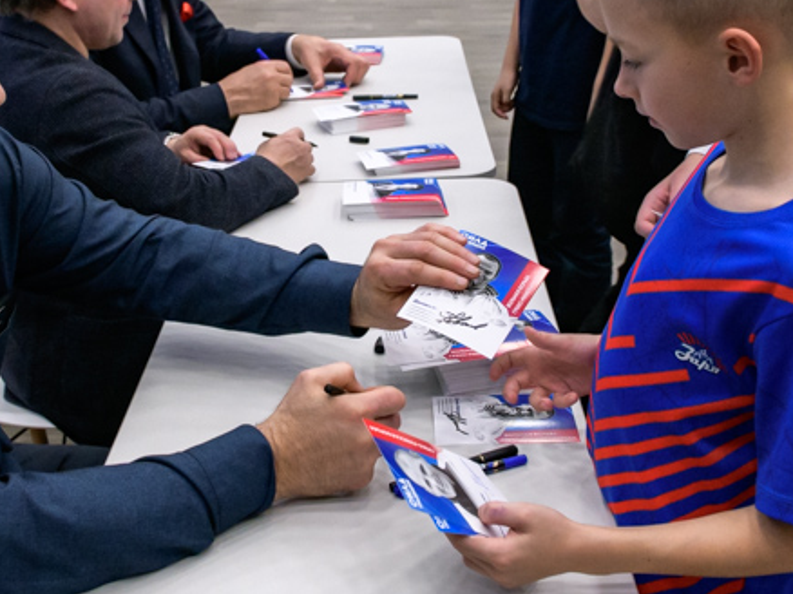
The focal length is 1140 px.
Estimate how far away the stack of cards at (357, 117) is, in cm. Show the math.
Opposite edges: (317, 120), (410, 112)
True size ≈ 19.5 cm
Size in pixels = √((410 - 317)² + (120 - 112)²) = 93 px
Distance = focal length × true size / size in pixels = 1140 × 19.5 / 93 = 239.0 cm
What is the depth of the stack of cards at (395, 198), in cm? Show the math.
Opposite edges: (342, 199), (443, 197)
True size ≈ 16.6 cm
Size in pixels = √((443 - 342)² + (199 - 197)²) = 101 px
Distance = focal length × true size / size in pixels = 1140 × 16.6 / 101 = 187.4 cm
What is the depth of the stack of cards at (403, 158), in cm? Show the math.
Opposite edges: (362, 164), (455, 154)
True size ≈ 17.5 cm
Size in pixels = √((455 - 362)² + (164 - 154)²) = 94 px
Distance = focal length × true size / size in pixels = 1140 × 17.5 / 94 = 212.2 cm
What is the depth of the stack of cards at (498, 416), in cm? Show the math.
Opposite edges: (433, 421), (574, 416)
True size ≈ 15.2 cm
Size in pixels = √((574 - 433)² + (421 - 416)²) = 141 px
Distance = focal length × true size / size in pixels = 1140 × 15.2 / 141 = 122.9 cm
